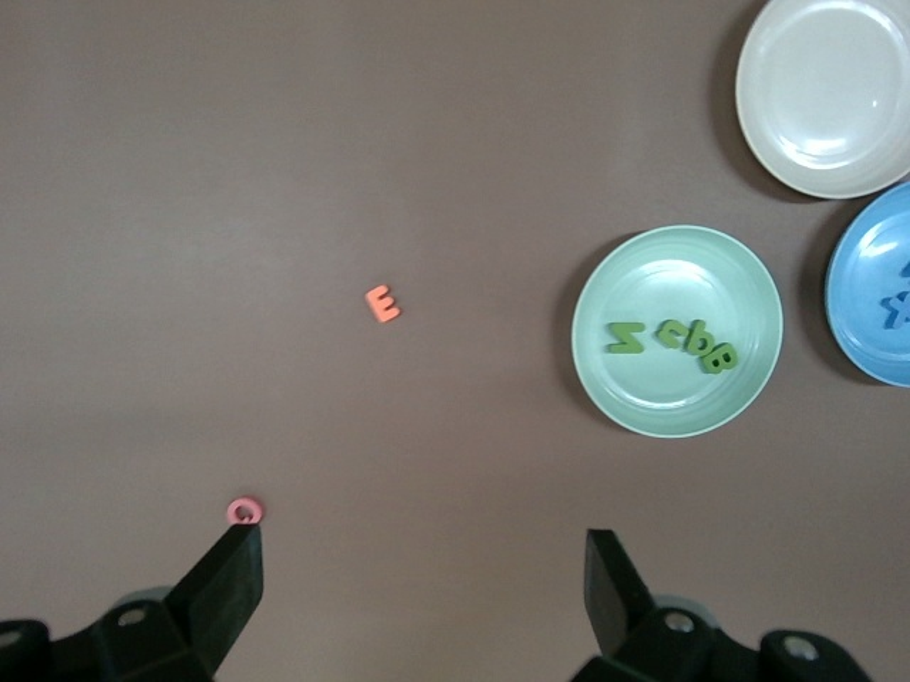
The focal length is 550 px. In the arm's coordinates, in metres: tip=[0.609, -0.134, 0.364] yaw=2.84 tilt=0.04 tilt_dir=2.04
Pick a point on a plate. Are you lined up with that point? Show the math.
Plate: at (677, 326)
Spot straight below the gripper: (438, 367)
Offset right in the image ≈ 0.228 m
Offset up in the image ≈ 0.035 m
Image right, in the arm's axes = (cos(yaw), sin(yaw)) = (cos(2.84), sin(2.84)) = (-0.955, 0.297)
Image up, in the arm's axes = (-sin(yaw), cos(yaw)) = (-0.297, -0.955)
Move = offset right × image right + offset up × image up = 0.228 × (-0.955, 0.297) + 0.035 × (-0.297, -0.955) = (-0.228, 0.034) m
Target = tip + move = (0.609, -0.134) + (-0.228, 0.034) = (0.381, -0.100) m
Distance to move = √((-0.228)² + 0.034²) = 0.231 m
Lined up (within 0.02 m)? 0.231 ≥ 0.02, so no
